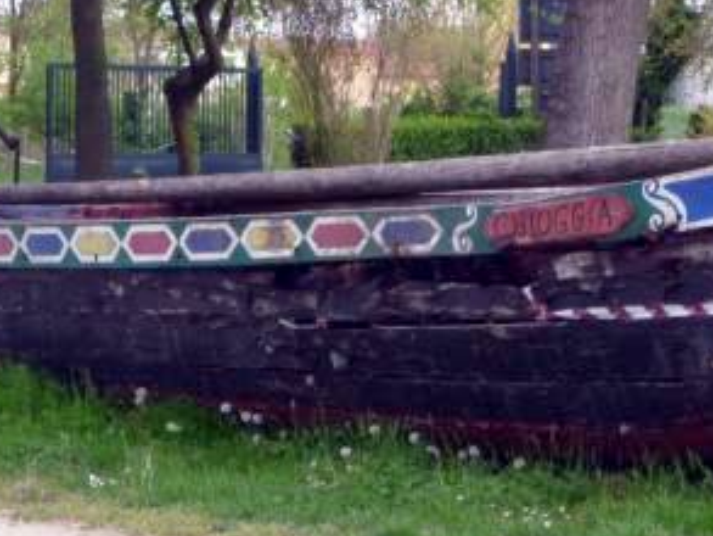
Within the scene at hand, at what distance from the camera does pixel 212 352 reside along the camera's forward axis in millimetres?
9799

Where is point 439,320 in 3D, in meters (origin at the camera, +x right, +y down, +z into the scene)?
(0.37, 0.23, 8.86)

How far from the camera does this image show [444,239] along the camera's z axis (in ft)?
28.7

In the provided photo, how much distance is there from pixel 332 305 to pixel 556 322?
1.22m

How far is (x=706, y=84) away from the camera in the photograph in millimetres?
34244

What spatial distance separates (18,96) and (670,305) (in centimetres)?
3947

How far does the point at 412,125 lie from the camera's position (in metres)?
31.5

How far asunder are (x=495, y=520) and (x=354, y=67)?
19237 millimetres

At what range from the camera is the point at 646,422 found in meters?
8.41

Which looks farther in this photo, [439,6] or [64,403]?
[439,6]

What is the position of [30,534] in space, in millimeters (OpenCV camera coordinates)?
(-1388, 1133, 8560)

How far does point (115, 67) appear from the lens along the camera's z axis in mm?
25555

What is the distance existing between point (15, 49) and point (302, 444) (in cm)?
4809

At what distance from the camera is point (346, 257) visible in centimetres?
906

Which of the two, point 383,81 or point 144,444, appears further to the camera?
point 383,81

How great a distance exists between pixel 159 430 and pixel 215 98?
60.0 ft

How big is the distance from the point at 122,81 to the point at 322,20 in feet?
9.39

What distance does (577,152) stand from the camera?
28.8ft

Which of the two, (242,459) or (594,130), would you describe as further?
(594,130)

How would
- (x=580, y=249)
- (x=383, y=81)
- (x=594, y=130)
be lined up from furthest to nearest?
(x=383, y=81) → (x=594, y=130) → (x=580, y=249)

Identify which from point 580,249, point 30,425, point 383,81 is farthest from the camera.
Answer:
point 383,81

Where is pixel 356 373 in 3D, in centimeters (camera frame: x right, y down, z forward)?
(0, 49, 923)

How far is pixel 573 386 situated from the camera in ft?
28.0
